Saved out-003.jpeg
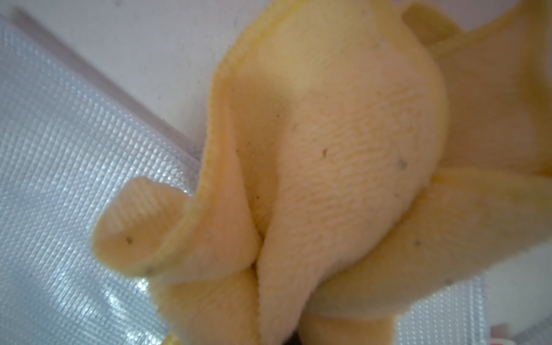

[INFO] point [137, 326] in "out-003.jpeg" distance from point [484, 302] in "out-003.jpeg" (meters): 0.184
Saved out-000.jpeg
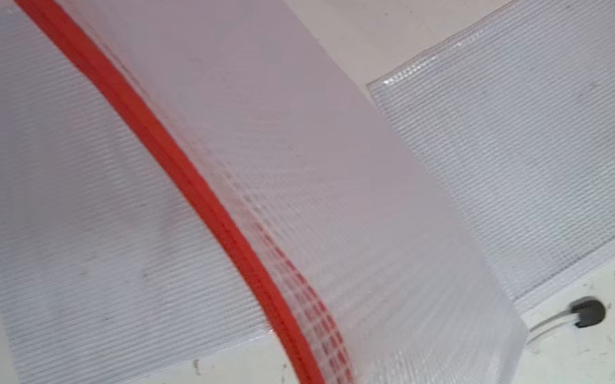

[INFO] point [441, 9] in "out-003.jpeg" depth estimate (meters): 0.082
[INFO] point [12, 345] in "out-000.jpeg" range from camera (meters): 0.297
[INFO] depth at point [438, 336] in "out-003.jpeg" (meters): 0.110
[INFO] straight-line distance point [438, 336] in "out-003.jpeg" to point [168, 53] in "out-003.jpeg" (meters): 0.190
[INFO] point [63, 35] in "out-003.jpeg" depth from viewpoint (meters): 0.085
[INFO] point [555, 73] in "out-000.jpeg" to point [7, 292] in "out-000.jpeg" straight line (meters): 0.376
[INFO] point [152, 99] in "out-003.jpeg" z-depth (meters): 0.090
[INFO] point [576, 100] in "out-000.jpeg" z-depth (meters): 0.302
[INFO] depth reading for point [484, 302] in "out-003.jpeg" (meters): 0.108
